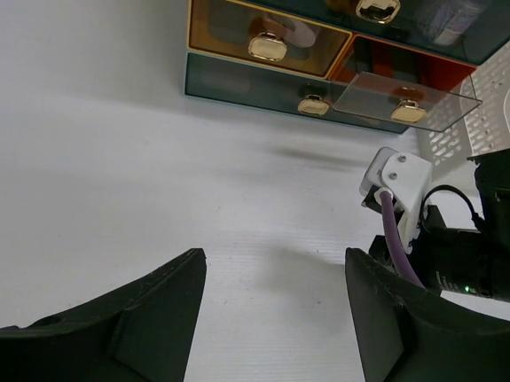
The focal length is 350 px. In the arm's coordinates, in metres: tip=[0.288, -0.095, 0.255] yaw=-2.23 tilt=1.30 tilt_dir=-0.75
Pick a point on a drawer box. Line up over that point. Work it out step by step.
Drawer box: pixel (261, 35)
Spot straight below the gripper: (209, 319)
Error right in the picture ≈ 0.015 m
Error up in the picture ≈ 0.261 m
Picture right, in the arm's axes = (cos(yaw), sin(yaw)) = (cos(-2.23), sin(-2.23)) = (-0.612, -0.790)
Picture up, in the arm's axes = (-sin(yaw), cos(yaw)) = (0.790, -0.612)
Move = error right × picture right + error up × picture up = 0.015 × (-0.612, -0.790) + 0.261 × (0.790, -0.612) = (0.197, -0.172) m
Target = tip + move = (0.288, -0.095) + (0.197, -0.172) = (0.485, -0.267) m
Length of the move = √(0.197² + (-0.172)²) = 0.262 m
Lined up already (within 0.02 m)? 0.262 ≥ 0.02, so no
